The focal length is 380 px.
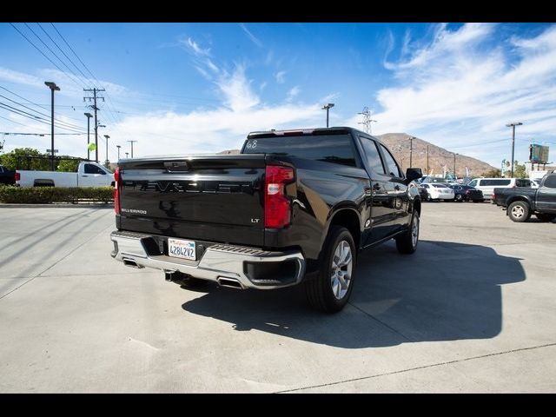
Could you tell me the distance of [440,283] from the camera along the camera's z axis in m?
4.88

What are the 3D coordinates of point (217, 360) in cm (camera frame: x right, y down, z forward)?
(-45, 113, 281)

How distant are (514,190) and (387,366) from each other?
43.5 ft

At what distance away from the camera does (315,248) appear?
3.33 m

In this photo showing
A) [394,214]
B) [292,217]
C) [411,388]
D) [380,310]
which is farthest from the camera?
[394,214]

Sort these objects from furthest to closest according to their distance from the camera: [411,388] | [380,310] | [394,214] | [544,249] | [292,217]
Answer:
[544,249] > [394,214] > [380,310] > [292,217] > [411,388]

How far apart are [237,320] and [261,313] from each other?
11.0 inches

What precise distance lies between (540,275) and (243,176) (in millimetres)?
4788

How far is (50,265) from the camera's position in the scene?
572 cm

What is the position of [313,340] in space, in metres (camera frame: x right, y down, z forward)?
(0.29, 1.10, 3.16)

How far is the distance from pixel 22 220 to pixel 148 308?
964 cm

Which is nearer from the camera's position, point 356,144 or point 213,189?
point 213,189

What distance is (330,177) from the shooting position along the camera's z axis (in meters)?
3.64

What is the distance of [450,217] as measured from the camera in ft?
47.1

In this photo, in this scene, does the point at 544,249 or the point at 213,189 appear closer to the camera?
the point at 213,189

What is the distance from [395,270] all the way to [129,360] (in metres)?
3.96

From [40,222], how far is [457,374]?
37.1 ft

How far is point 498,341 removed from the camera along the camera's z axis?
3.17m

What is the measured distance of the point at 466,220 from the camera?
527 inches

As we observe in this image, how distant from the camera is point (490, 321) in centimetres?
361

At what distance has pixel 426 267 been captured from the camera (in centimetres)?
582

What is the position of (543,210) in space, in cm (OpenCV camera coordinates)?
(859, 7, 1227)

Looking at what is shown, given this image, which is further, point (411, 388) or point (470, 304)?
point (470, 304)
